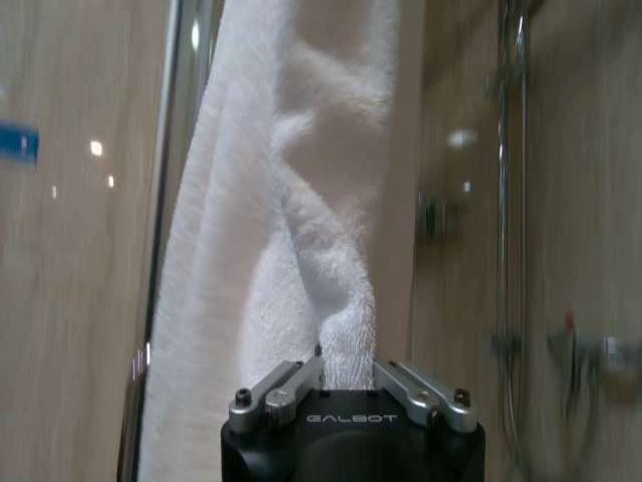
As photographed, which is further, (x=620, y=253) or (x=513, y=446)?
(x=513, y=446)

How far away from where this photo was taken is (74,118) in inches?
29.52

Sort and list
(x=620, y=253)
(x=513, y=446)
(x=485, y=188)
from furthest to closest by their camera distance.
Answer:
(x=485, y=188), (x=513, y=446), (x=620, y=253)

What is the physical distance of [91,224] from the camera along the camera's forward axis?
75.0 cm

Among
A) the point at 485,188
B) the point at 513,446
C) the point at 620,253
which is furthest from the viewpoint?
the point at 485,188

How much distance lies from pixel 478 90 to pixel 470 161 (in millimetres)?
166

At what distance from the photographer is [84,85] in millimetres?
763

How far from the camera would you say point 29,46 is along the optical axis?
0.723 metres

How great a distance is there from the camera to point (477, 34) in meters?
1.033

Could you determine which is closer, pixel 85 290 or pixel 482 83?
pixel 85 290

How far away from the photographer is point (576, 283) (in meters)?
0.734

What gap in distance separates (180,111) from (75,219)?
0.303m

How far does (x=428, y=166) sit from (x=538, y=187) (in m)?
0.396

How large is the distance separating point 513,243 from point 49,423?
3.745ft

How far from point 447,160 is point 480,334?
44.3 cm

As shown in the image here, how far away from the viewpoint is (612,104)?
70.5 centimetres

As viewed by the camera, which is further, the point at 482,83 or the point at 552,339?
the point at 482,83

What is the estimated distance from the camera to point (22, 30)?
720 millimetres

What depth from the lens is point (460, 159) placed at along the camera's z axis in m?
1.052

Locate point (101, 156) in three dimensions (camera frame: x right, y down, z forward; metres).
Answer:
(-0.527, -0.165, 0.768)

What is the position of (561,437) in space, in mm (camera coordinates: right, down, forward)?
(529, 314, 725)

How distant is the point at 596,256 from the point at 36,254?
3.994 ft

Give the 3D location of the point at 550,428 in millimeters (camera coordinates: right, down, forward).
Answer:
(518, 307, 745)
